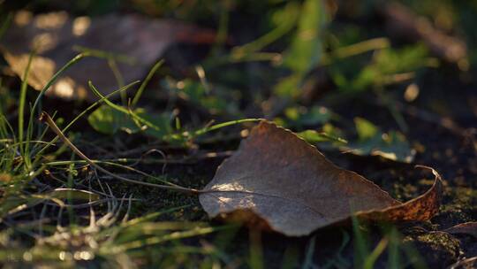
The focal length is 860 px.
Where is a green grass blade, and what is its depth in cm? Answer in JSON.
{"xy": [146, 82], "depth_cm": 27.9}
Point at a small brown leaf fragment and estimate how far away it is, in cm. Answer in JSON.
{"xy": [300, 187], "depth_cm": 25.6}
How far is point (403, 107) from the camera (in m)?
0.364
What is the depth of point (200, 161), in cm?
29.3
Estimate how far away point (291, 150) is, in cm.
26.3
